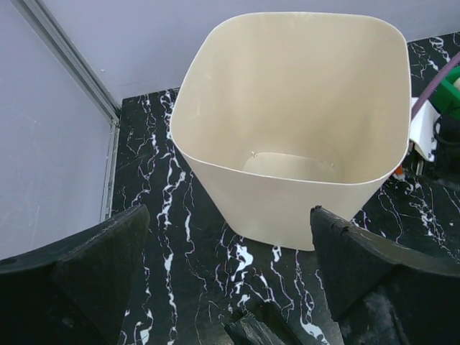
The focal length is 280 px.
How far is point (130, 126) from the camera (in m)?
0.625
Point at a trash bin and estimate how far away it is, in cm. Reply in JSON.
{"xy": [291, 114], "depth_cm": 42.8}
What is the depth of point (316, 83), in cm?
36.7
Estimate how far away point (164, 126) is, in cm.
61.0
